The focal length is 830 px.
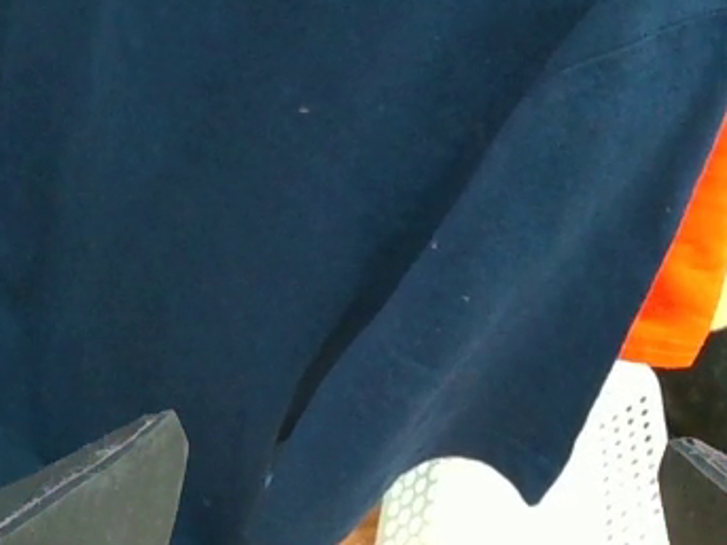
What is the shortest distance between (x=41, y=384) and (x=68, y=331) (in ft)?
0.151

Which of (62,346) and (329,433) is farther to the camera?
(62,346)

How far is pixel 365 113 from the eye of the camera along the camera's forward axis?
0.883ft

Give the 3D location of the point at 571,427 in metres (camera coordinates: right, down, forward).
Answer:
(0.079, 0.058, 0.305)

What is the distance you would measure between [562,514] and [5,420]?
1.304ft

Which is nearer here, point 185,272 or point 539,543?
point 185,272

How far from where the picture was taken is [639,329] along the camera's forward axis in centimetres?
30.6

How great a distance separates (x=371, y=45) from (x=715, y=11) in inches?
3.93

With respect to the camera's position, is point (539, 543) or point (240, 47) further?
point (539, 543)

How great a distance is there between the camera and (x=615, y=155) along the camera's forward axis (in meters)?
0.228

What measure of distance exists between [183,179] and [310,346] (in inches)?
3.09

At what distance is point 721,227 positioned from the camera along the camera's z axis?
28.3 centimetres

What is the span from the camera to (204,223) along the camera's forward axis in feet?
1.058

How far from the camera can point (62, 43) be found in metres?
0.331

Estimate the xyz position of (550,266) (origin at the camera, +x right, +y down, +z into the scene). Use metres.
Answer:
(0.058, -0.002, 0.253)

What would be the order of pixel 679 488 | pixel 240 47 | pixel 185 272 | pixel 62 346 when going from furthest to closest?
pixel 62 346
pixel 185 272
pixel 240 47
pixel 679 488

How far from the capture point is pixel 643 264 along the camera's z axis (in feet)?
0.862

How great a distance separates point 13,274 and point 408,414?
0.744 ft

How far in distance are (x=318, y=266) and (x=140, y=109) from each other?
0.089m

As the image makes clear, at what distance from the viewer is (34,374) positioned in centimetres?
41.7

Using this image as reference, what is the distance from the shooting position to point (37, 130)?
0.358 metres

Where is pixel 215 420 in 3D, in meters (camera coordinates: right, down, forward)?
(-0.065, 0.066, 0.369)

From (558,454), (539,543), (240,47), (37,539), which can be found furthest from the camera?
(539,543)
